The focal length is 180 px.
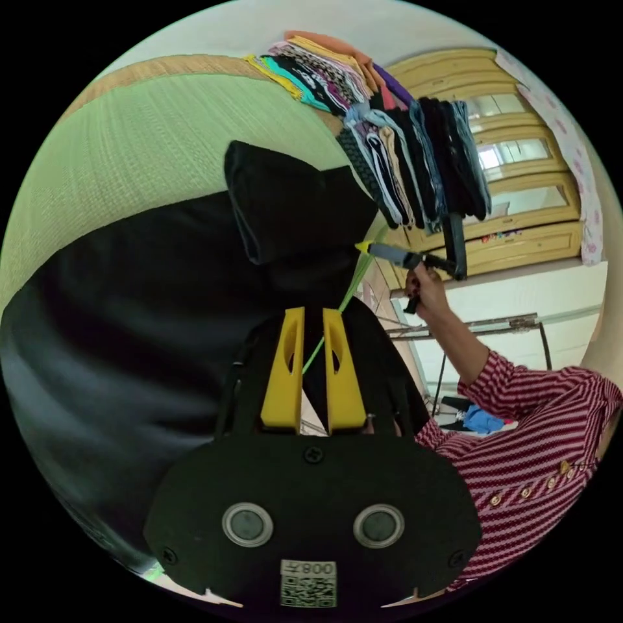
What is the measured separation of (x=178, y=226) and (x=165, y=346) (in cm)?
11.7

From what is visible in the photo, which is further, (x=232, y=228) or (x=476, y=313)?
(x=476, y=313)

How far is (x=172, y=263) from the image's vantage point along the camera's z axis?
0.449ft

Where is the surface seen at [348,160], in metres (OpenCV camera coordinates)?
(0.107, -0.490, 0.442)

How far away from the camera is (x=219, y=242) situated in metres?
0.172

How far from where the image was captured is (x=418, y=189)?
1.372 feet

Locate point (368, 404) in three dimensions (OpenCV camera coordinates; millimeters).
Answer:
(22, 35, 67)

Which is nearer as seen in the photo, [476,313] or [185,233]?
[185,233]

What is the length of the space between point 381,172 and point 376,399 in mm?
615

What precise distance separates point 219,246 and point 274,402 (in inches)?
6.85

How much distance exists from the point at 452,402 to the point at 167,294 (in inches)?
135.70

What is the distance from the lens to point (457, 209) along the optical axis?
0.401 m

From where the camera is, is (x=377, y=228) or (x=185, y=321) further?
(x=377, y=228)

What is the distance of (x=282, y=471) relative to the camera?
42mm

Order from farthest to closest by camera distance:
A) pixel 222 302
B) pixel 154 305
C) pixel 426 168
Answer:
pixel 426 168, pixel 222 302, pixel 154 305

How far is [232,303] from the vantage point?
0.176m

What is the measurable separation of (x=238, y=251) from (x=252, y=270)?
0.027 m

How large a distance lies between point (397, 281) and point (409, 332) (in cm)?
75.4

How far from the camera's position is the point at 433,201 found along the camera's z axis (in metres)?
0.425

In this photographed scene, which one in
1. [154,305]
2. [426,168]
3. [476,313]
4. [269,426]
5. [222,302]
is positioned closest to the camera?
[269,426]

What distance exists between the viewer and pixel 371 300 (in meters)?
1.445

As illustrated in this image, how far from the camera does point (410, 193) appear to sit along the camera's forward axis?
43.8 centimetres

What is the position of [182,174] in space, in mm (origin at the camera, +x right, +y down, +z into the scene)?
(-156, -169, 142)
